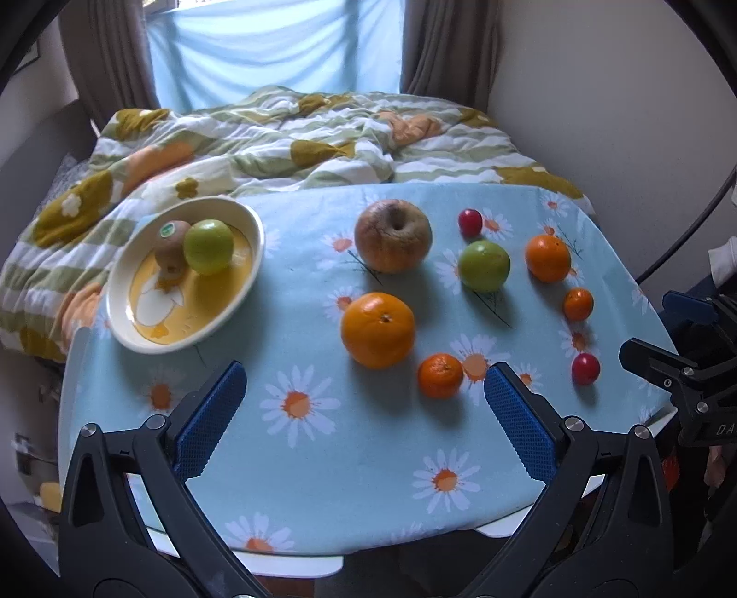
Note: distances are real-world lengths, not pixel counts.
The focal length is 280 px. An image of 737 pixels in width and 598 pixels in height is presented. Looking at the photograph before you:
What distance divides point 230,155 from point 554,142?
1096mm

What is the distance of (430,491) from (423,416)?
0.062m

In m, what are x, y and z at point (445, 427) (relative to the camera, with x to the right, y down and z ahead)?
(0.062, 0.115, 0.197)

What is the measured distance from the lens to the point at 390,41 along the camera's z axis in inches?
42.11

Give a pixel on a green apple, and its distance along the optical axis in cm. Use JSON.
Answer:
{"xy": [208, 246], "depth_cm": 23.2}

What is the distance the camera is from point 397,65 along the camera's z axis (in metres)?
1.195

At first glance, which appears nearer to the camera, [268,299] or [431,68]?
[268,299]

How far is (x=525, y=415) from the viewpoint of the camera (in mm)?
74

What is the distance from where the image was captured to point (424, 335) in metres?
0.246

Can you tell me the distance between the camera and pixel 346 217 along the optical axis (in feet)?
1.083

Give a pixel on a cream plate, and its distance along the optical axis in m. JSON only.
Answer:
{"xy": [138, 338], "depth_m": 0.205}

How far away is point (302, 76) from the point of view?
1151 mm

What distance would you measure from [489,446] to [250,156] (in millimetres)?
795

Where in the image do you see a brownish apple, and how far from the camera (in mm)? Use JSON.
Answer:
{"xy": [393, 236], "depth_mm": 238}

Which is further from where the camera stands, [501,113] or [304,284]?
[501,113]

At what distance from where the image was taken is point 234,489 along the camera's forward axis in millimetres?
157

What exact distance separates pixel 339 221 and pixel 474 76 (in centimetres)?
135.7

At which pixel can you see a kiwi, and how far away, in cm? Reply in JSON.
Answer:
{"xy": [168, 242], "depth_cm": 24.6}

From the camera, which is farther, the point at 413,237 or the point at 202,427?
the point at 413,237

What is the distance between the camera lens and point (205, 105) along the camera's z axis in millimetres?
1125

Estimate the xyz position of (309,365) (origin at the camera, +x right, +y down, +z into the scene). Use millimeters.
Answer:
(-48, 70, 225)
